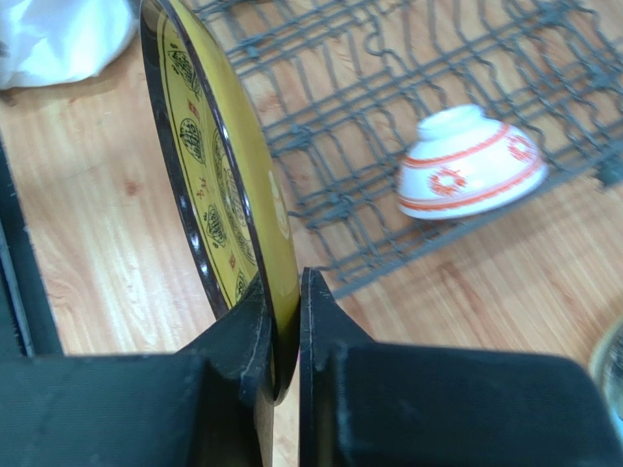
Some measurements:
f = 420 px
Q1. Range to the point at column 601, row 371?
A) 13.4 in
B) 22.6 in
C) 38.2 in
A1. A

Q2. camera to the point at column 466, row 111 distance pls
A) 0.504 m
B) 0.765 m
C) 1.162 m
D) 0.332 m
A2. D

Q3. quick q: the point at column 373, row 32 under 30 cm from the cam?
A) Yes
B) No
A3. B

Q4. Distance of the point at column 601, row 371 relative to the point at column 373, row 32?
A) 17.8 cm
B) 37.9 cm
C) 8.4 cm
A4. B

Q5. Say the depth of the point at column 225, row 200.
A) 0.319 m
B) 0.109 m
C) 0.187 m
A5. C

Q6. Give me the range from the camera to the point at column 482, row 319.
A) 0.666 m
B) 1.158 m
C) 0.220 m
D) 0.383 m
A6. D

